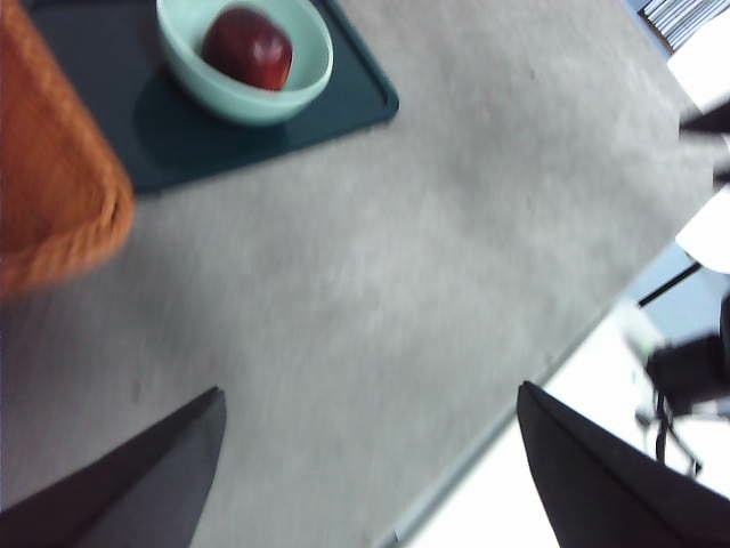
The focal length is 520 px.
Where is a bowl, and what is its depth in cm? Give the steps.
Pixel: (184, 19)
Edges: (168, 62), (332, 62)
Apparent span = 332 − 168 = 164 px
Physical span ≈ 11.1 cm
Depth = focal length × physical span ÷ apparent span = 520 × 11.1 ÷ 164 = 35.2 cm
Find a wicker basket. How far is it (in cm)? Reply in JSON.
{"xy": [66, 202], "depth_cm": 27.3}
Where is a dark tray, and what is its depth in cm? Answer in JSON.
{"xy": [168, 142], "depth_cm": 35.2}
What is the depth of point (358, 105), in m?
0.455
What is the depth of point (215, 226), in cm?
34.6
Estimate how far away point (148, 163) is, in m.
0.339
